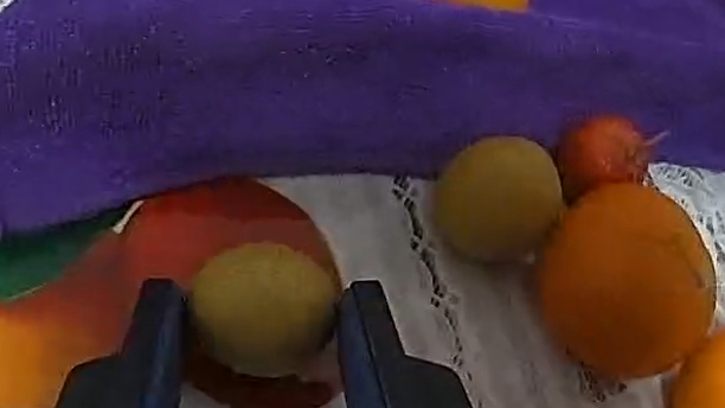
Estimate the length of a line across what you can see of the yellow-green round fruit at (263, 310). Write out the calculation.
Actual span ≈ 2.2 cm
Opposite edges: (263, 242), (263, 376)
Apparent span = 376 - 242 = 134 px
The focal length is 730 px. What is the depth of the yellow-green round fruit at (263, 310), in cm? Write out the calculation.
Depth = focal length · actual span / apparent span = 730 · 2.2 / 134 = 12.0 cm
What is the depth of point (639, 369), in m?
0.12
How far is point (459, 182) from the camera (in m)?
0.15
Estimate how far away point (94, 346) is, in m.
0.12
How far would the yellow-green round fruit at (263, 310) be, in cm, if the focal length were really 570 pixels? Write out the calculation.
Depth = focal length · actual span / apparent span = 570 · 2.2 / 134 = 9.4 cm
